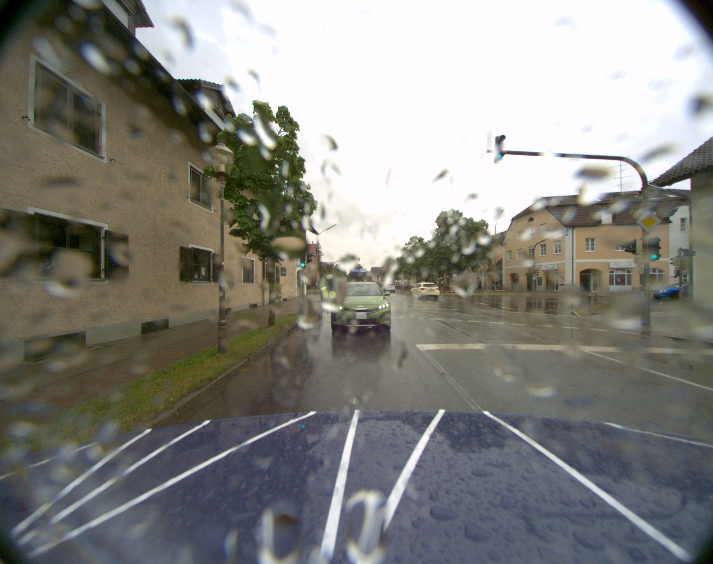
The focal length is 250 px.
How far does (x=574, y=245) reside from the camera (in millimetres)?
29673

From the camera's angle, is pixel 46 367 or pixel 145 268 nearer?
pixel 46 367

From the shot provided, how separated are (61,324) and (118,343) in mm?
1316

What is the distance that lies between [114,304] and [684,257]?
21.2 meters

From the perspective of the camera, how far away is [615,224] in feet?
94.9

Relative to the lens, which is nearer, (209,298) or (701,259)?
(209,298)

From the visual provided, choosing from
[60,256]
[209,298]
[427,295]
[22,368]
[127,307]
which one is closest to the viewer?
[22,368]

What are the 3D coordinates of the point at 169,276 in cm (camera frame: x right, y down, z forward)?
(-597, -25, 792)

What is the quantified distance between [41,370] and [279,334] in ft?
14.6

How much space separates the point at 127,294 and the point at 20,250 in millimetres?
2258

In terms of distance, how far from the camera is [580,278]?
29647 millimetres

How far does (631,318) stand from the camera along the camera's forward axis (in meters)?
10.9

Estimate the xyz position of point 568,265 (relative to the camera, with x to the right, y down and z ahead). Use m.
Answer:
(25.38, -2.33, 30.10)

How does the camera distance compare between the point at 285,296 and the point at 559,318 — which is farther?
the point at 285,296

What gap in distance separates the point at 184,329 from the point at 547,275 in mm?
42647

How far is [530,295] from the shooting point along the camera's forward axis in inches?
1180

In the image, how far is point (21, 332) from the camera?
4.55 metres

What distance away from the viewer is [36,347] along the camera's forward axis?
4744 millimetres

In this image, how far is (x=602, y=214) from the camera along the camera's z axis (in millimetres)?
29418

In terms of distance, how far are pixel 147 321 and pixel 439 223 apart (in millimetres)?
39364

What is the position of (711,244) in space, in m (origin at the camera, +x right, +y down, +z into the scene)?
(15.11, -1.74, 10.70)

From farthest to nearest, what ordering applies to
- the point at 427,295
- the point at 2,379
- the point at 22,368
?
1. the point at 427,295
2. the point at 22,368
3. the point at 2,379

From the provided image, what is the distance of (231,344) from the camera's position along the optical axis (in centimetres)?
624
